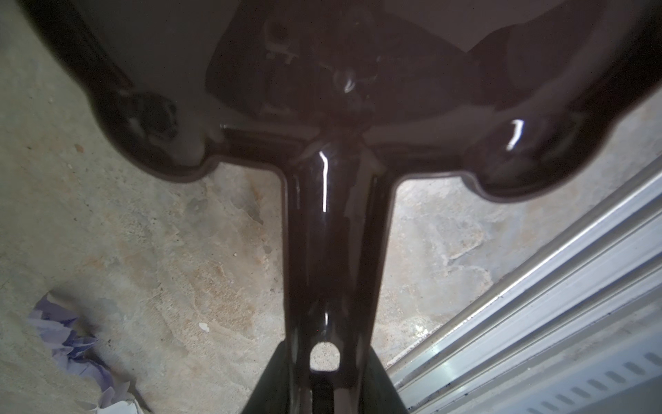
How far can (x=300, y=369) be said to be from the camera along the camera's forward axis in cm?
6.9

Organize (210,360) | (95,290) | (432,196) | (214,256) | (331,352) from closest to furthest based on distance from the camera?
(331,352), (432,196), (214,256), (95,290), (210,360)

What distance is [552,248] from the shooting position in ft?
0.374

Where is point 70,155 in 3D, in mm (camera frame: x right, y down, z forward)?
(-118, -29, 109)

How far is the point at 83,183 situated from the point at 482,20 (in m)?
0.180

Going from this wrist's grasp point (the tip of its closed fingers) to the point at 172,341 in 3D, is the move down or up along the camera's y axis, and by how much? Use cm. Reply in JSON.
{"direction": "down", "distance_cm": 3.2}

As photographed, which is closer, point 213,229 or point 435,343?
point 213,229

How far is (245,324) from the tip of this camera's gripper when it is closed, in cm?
8.1

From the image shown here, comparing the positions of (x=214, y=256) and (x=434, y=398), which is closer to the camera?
(x=214, y=256)

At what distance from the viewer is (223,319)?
0.156m

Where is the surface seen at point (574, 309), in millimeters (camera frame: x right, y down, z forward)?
(143, 46, 129)

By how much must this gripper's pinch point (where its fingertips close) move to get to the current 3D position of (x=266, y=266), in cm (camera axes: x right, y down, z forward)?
(-3.0, -2.6, 3.8)

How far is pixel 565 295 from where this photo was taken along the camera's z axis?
124 millimetres

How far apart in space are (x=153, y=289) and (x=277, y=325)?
8.2 centimetres

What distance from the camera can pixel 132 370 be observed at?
19.4 cm

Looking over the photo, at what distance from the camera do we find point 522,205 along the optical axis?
10.5 cm

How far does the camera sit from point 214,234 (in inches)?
4.89

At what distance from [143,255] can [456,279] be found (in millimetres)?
179

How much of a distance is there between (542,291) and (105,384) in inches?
12.40

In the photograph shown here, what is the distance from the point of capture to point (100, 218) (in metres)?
0.125

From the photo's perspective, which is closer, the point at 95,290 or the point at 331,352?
the point at 331,352

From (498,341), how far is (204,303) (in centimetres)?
18.9

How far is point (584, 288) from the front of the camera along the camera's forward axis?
0.398ft

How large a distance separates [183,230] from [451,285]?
15.1cm

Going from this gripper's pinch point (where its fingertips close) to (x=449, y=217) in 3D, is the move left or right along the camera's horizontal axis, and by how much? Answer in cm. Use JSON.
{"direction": "right", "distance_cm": 6.3}

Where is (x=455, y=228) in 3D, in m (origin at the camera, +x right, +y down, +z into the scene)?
(0.066, 0.003, 0.113)

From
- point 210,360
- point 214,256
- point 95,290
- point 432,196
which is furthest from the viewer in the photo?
point 210,360
